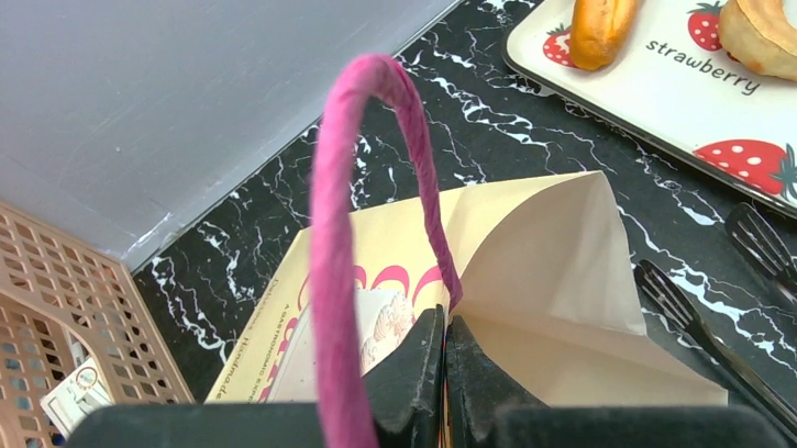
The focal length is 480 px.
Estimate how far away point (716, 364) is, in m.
0.332
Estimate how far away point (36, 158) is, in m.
0.400
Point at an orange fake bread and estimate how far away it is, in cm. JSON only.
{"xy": [589, 44], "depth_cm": 42.8}
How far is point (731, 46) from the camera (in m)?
0.408
